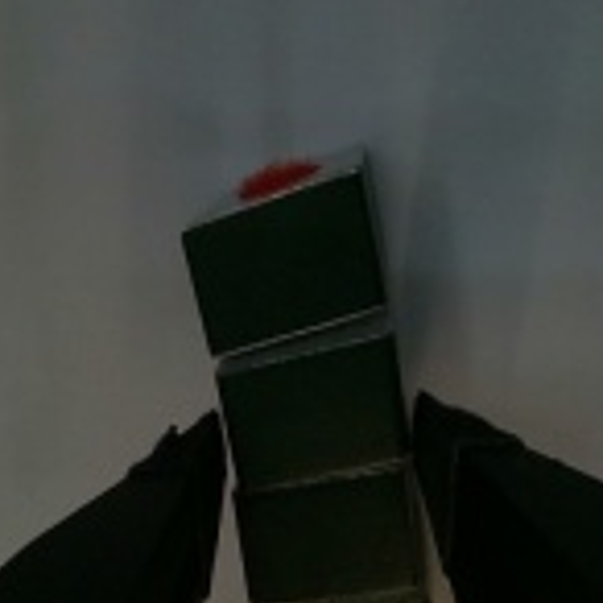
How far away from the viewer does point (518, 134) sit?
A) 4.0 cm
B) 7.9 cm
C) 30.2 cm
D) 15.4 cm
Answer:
D) 15.4 cm
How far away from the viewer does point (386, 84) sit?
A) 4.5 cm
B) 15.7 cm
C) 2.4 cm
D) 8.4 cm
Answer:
B) 15.7 cm
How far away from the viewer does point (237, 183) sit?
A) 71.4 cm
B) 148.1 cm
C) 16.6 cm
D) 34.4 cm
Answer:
C) 16.6 cm
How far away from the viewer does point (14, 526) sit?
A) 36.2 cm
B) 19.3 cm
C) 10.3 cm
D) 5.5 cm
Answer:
B) 19.3 cm
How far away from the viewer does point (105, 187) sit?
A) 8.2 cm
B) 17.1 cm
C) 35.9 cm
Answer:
B) 17.1 cm
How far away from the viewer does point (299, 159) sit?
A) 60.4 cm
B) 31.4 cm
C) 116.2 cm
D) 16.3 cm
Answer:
D) 16.3 cm
